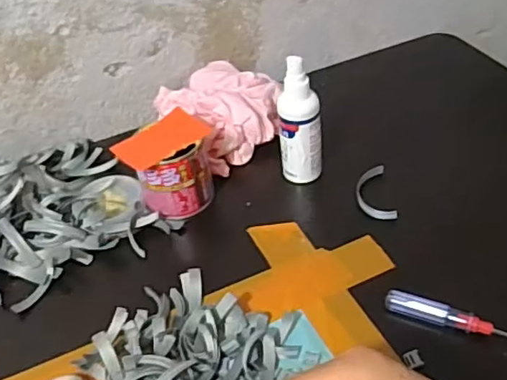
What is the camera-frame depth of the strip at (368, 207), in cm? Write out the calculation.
Edges: (376, 166), (392, 220)
Physical size across the line of sight ≈ 5.5 cm
Apparent size = √((392 − 376)² + (220 − 166)²) = 56 px
Focal length ≈ 570 px
Depth = focal length × physical size / apparent size = 570 × 5.5 / 56 = 56.0 cm
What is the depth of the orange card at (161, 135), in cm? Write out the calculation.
Edges: (124, 164), (199, 118)
Physical size across the line of sight ≈ 7.9 cm
Apparent size = √((199 − 124)² + (164 − 118)²) = 88 px
Depth = focal length × physical size / apparent size = 570 × 7.9 / 88 = 51.2 cm
